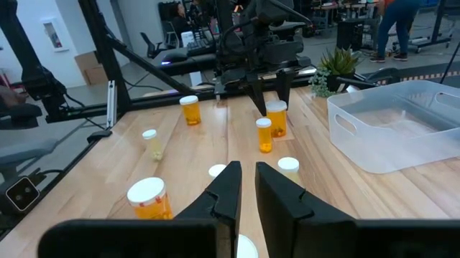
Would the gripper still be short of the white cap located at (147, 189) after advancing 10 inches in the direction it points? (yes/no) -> No.
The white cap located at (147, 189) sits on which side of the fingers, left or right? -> Left.
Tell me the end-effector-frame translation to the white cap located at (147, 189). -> Left by 4.3 inches / down by 4.3 inches / forward by 5.6 inches.
